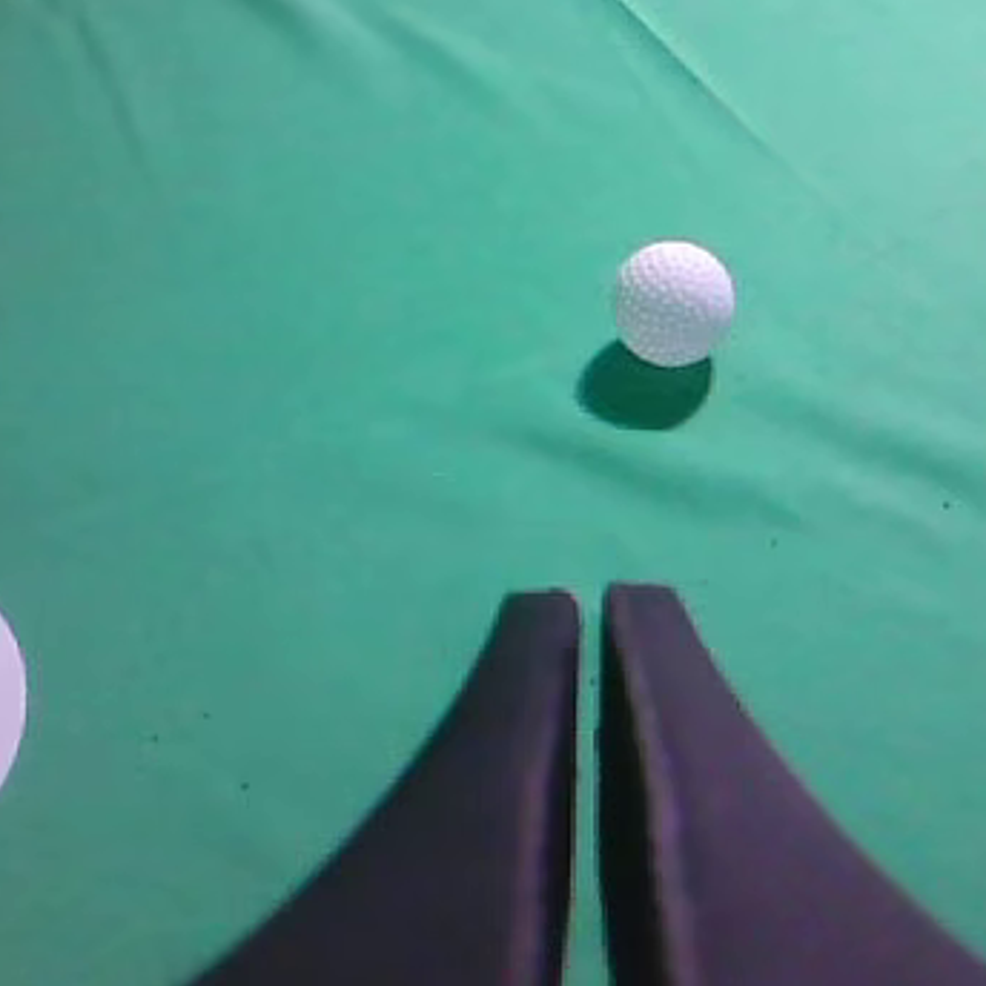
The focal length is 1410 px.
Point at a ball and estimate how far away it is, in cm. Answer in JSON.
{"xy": [675, 293], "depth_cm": 43.9}
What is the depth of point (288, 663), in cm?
38.0
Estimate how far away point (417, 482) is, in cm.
42.8
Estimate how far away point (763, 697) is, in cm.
36.8
